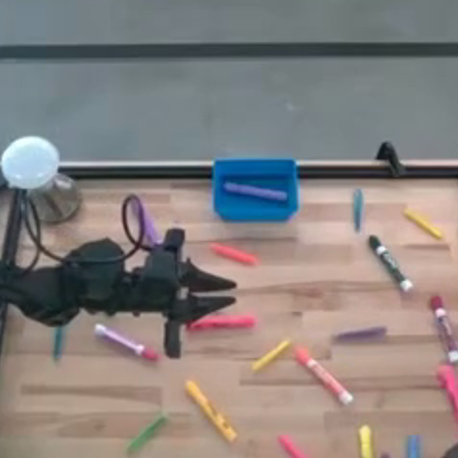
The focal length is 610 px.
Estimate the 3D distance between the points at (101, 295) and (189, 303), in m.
0.12
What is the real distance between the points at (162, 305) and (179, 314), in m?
0.03
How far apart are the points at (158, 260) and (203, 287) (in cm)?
11.3
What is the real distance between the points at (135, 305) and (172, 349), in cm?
8.5
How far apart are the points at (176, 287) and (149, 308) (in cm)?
4.8
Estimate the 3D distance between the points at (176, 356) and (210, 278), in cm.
12.3
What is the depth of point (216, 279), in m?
0.88
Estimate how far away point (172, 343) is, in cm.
80.4
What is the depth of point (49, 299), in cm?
81.8
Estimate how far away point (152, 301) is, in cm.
83.8
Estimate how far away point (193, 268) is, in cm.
87.2
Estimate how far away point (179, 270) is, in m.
0.89
